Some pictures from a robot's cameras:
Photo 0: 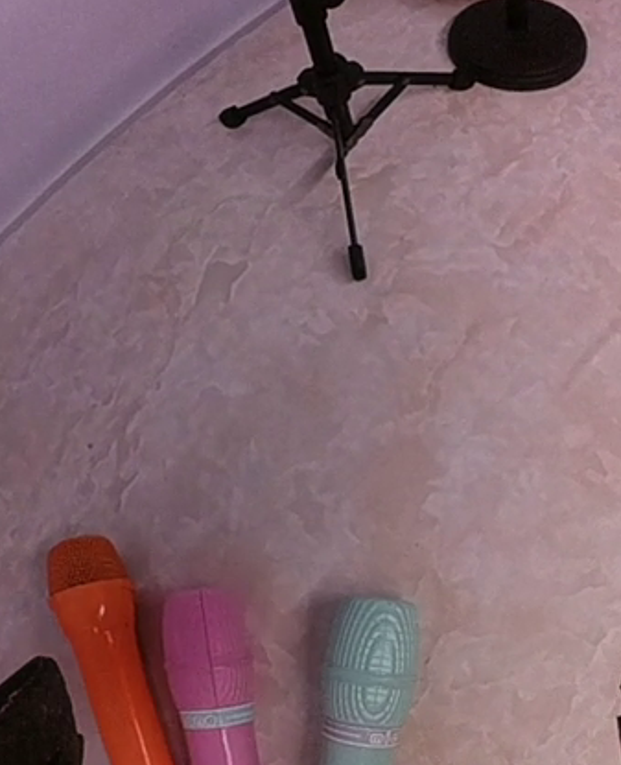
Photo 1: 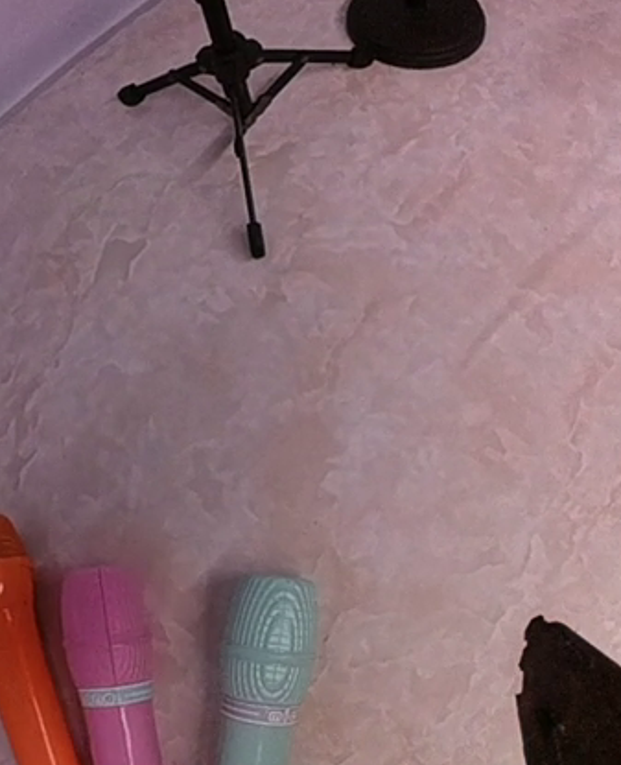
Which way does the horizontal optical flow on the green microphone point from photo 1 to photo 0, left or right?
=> right
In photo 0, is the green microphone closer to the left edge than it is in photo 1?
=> no
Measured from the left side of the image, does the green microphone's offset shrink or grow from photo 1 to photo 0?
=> grow
